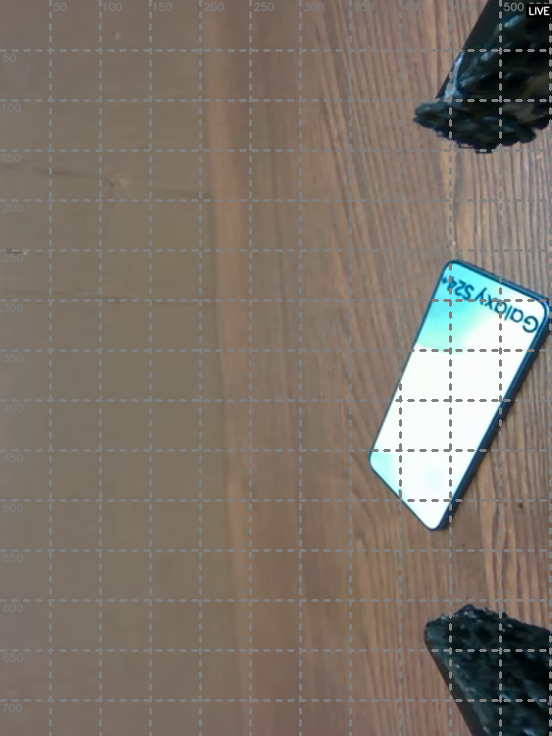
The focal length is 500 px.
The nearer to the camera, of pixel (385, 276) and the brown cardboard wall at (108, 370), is pixel (385, 276).
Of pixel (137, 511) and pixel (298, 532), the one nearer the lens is pixel (298, 532).
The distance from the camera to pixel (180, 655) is 57.3 centimeters.
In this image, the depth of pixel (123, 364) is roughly 58.6 centimeters.
